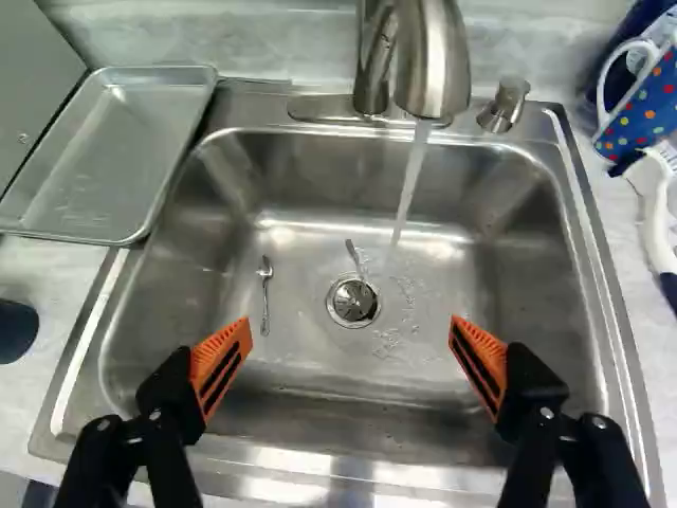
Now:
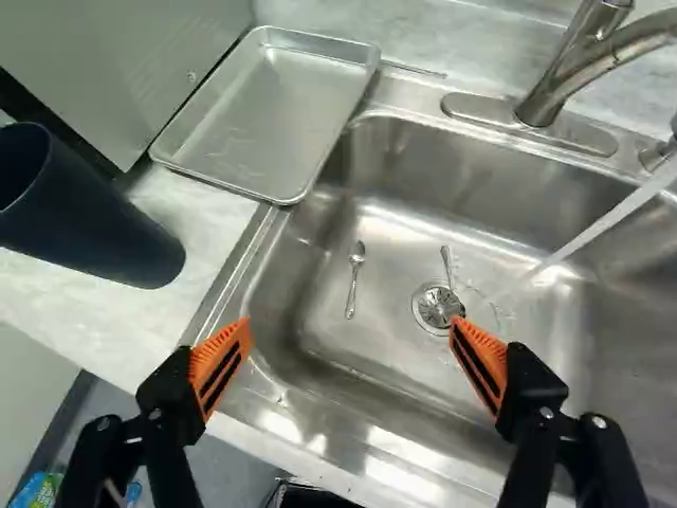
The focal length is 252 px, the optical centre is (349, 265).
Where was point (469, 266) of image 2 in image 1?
[374, 254]
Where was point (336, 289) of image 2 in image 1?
[247, 309]
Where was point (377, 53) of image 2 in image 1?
[213, 73]
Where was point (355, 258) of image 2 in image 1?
[263, 274]
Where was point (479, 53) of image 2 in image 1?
[311, 54]
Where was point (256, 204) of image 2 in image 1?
[106, 250]
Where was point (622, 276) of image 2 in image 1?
[502, 231]
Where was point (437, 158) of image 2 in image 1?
[302, 161]
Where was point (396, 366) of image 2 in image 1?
[319, 371]
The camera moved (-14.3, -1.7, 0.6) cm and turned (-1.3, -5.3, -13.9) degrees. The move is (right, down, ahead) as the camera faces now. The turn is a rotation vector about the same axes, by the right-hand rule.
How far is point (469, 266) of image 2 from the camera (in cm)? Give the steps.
Match in image 1: (374, 254)
Lens distortion: small
With the camera's turn undone = (374, 254) rotated by (1.3, 5.3, 13.9) degrees = (400, 257)
Shift in x = 400 - 469 = -69 px
Pixels from centre = 400 - 349 = 51 px
Depth = (focal length * move right - pixels from centre * move ahead) / shift = (252 * (-14.3) - 51 * 0.6) / (-69) = (-3603.6 - 30.6) / (-69) = -3634.2 / (-69) = 52.7 cm
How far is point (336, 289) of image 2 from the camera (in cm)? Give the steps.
Match in image 1: (247, 309)
Lens distortion: small
With the camera's turn undone = (247, 309) rotated by (1.3, 5.3, 13.9) degrees = (267, 280)
Shift in x = 267 - 336 = -69 px
Pixels from centre = 267 - 349 = -82 px
Depth = (focal length * move right - pixels from centre * move ahead) / shift = (252 * (-14.3) - (-82) * 0.6) / (-69) = (-3603.6 - (-49.2)) / (-69) = -3554.4 / (-69) = 51.5 cm
